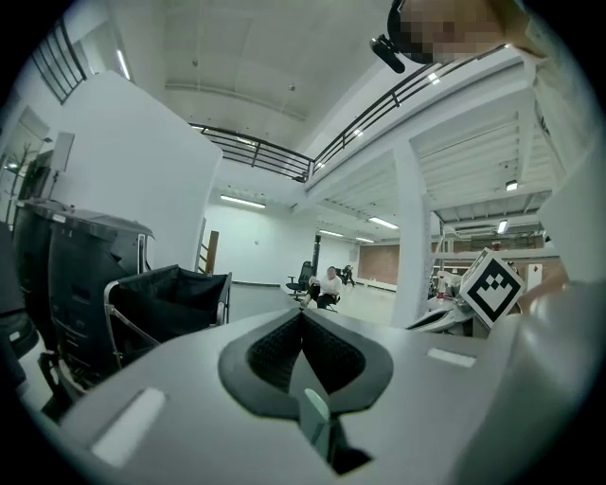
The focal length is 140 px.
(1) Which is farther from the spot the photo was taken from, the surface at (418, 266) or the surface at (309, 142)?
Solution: the surface at (309, 142)
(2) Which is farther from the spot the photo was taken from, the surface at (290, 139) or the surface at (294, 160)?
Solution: the surface at (290, 139)
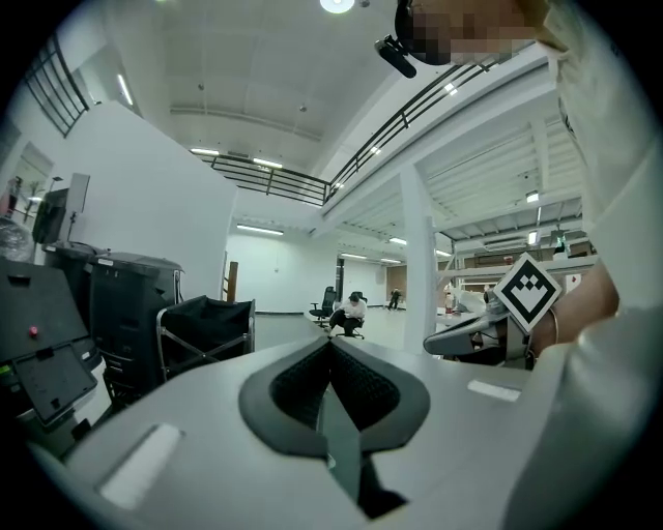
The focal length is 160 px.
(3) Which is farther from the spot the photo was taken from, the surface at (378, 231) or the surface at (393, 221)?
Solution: the surface at (378, 231)
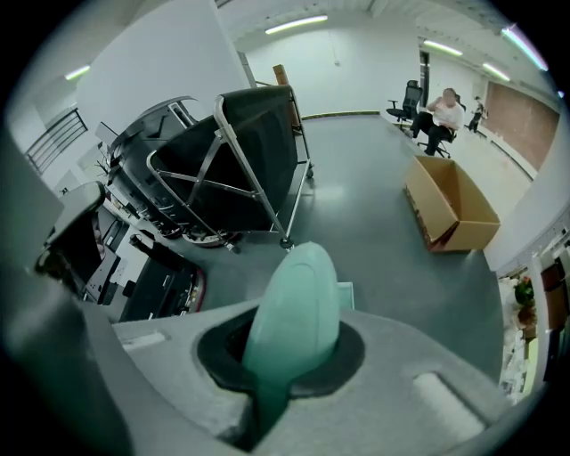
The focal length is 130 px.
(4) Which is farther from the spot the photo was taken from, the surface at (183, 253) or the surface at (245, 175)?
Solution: the surface at (183, 253)
